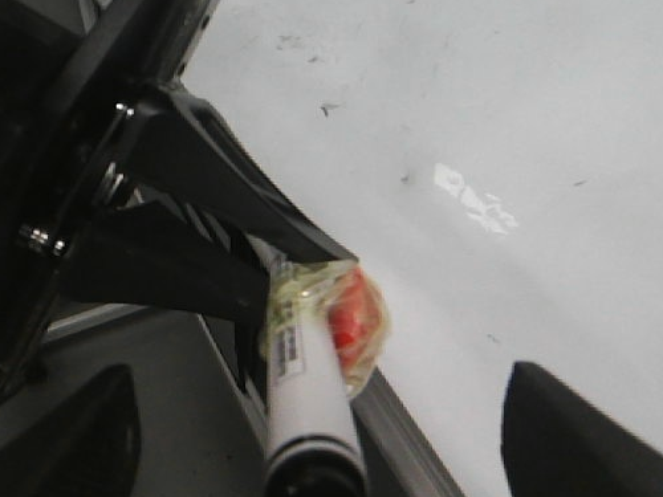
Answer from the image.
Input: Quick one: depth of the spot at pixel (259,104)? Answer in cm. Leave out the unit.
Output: 38.2
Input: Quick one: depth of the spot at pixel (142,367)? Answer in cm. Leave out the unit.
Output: 129.5
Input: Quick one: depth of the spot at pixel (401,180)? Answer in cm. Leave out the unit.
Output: 30.6
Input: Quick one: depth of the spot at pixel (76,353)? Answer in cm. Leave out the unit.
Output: 137.5
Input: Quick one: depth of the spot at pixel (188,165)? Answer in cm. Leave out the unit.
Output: 16.7
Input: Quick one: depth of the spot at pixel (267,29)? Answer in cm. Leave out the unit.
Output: 39.5
